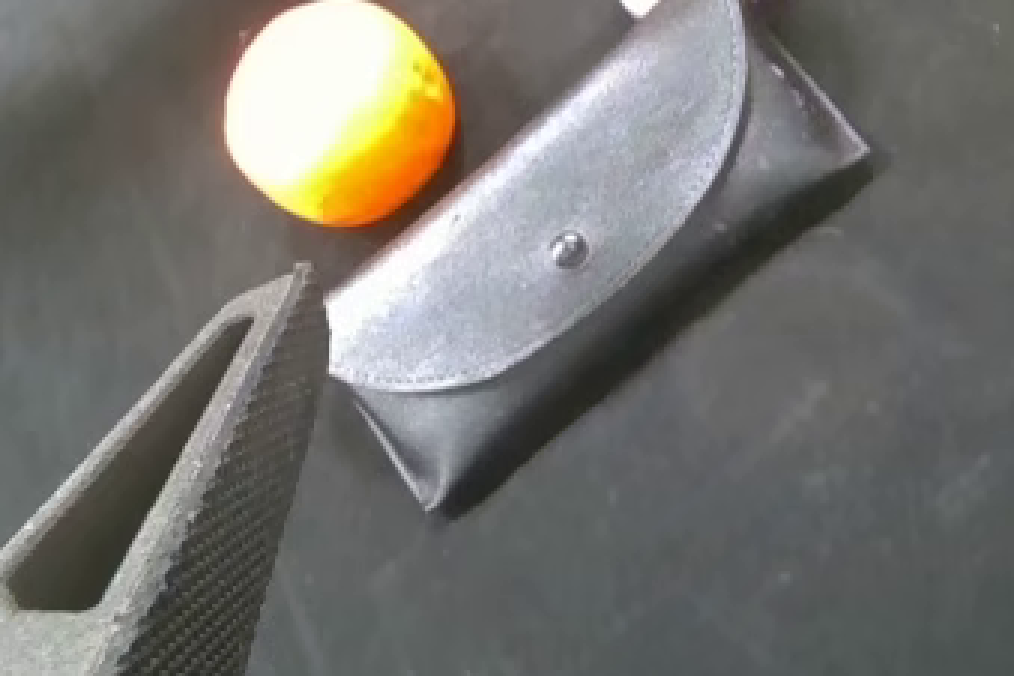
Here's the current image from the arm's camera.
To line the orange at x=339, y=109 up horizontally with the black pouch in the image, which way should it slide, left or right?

right

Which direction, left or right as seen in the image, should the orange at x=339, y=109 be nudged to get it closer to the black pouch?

right

